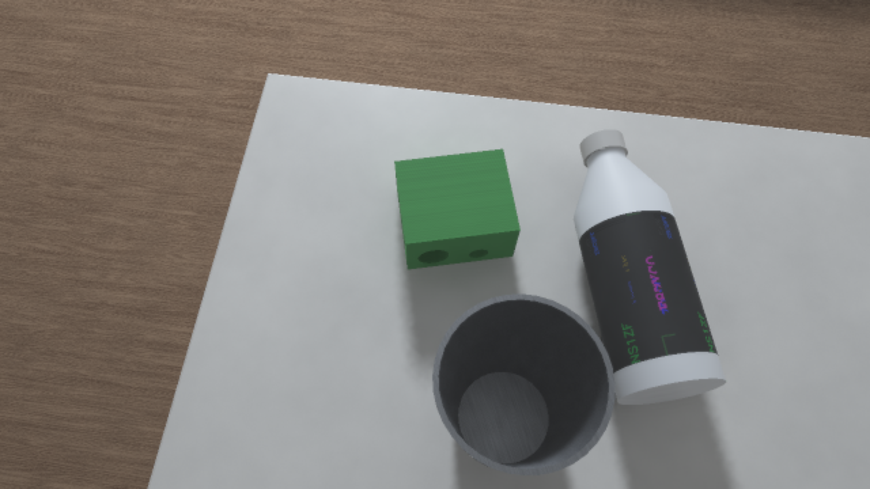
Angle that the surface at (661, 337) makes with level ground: 16°
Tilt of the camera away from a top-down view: 25°
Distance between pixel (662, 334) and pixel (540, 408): 9 cm
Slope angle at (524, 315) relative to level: 82°
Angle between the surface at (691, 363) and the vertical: 83°
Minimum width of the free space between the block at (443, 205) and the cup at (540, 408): 7 cm
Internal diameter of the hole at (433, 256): 2 cm
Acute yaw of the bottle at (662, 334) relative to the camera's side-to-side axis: 83°
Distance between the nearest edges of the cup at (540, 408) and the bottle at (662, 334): 3 cm
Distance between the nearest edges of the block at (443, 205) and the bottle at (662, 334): 4 cm
